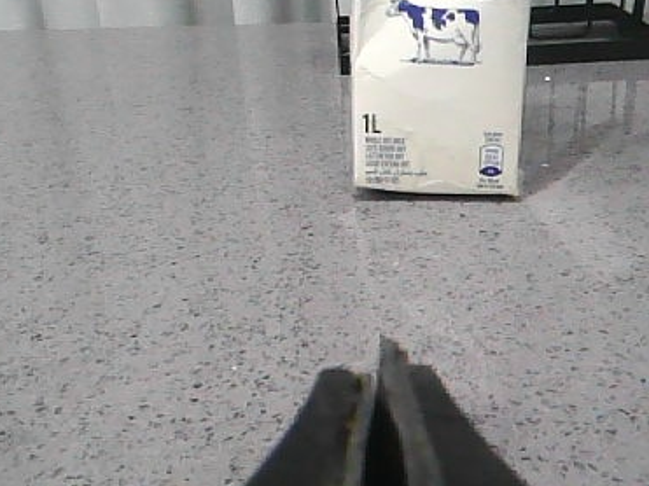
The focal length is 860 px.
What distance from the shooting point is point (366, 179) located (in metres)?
0.378

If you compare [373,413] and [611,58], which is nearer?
[373,413]

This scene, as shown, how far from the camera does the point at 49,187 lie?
0.425m

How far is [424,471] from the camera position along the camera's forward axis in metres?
0.087

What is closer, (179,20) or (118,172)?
(118,172)

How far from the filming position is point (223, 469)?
0.231m

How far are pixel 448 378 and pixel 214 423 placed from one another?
0.071 meters

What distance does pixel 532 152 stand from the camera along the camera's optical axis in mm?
429

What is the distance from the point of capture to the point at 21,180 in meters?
0.437

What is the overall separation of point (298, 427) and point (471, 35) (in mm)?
271

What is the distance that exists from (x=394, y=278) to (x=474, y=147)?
0.080 metres

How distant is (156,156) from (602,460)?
303 mm

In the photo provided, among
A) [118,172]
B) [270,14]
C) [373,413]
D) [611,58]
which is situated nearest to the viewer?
[373,413]

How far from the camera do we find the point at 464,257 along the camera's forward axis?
331 millimetres

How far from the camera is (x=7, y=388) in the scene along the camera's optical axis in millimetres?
272

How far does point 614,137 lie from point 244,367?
26.4cm

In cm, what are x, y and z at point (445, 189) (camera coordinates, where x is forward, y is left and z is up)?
(37.6, -5.3, 2.4)

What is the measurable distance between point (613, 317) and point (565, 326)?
1.7cm

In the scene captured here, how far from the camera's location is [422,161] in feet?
1.213

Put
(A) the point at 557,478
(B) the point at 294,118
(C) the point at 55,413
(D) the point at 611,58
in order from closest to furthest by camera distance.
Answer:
(A) the point at 557,478, (C) the point at 55,413, (B) the point at 294,118, (D) the point at 611,58

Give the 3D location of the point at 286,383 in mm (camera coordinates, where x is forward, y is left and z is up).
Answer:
(265, 12, -43)

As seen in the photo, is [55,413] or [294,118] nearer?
[55,413]

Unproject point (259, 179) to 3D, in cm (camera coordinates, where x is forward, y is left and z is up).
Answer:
(42.0, 3.1, 3.1)
